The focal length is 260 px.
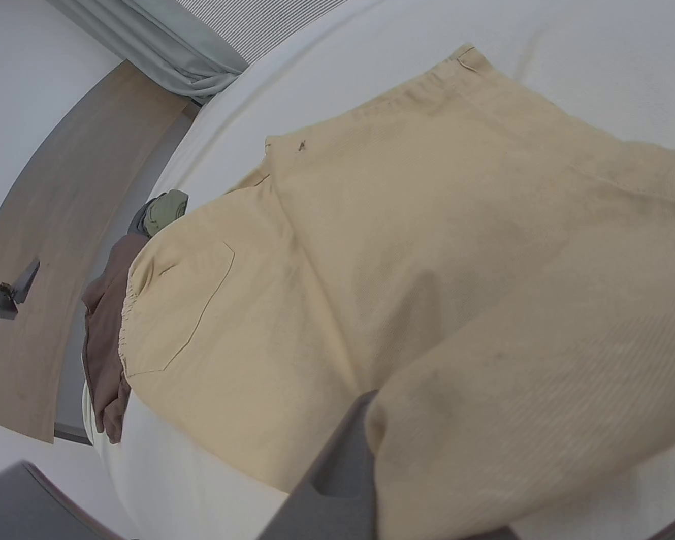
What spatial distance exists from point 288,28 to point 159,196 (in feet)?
3.16

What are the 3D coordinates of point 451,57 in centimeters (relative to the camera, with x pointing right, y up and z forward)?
(8.2, 16.5, 15.4)

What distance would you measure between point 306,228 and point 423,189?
0.07 m

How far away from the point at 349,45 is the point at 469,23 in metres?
0.21

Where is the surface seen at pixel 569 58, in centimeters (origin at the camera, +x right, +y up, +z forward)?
(15.6, 15.0, 10.5)

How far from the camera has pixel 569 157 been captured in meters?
0.08

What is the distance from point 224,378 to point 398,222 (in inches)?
5.79

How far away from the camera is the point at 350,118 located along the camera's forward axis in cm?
17.1

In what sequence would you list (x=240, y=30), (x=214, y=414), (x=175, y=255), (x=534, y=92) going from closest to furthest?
(x=534, y=92), (x=214, y=414), (x=175, y=255), (x=240, y=30)

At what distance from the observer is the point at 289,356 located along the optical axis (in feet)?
0.47

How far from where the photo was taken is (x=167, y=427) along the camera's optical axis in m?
0.23

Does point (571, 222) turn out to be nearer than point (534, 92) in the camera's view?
Yes

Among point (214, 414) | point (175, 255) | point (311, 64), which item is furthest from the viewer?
point (311, 64)

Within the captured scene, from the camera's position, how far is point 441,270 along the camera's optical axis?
0.10m

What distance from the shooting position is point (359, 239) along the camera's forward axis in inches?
5.14

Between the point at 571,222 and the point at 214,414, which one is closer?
the point at 571,222

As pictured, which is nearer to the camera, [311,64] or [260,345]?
[260,345]

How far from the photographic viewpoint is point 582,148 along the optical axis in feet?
0.26

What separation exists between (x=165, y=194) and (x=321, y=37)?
0.48m

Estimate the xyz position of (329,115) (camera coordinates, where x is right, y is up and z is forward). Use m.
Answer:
(-0.012, 0.160, 0.251)

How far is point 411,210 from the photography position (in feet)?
0.40

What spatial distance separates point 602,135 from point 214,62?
1.39 m

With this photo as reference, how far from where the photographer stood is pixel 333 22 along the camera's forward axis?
51.3 centimetres
